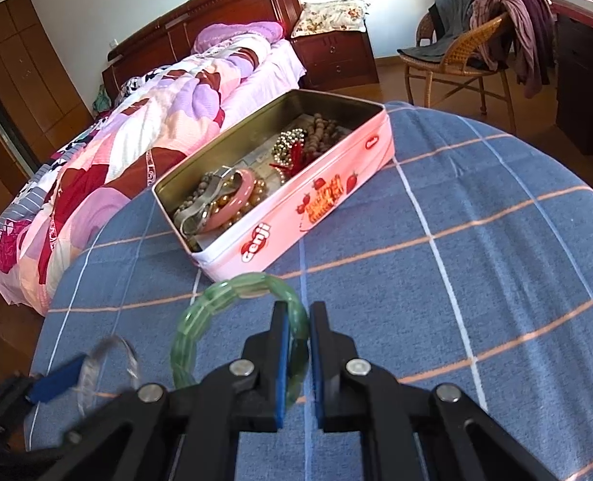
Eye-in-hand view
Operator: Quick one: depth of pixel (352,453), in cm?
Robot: 11.6 cm
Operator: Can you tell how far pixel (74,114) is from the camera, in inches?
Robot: 96.1 in
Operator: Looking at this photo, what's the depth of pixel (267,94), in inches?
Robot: 50.2 in
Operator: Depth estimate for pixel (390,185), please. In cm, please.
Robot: 22.9 cm
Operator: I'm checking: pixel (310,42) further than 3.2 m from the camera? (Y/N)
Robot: N
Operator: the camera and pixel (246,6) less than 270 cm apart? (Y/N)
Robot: Y
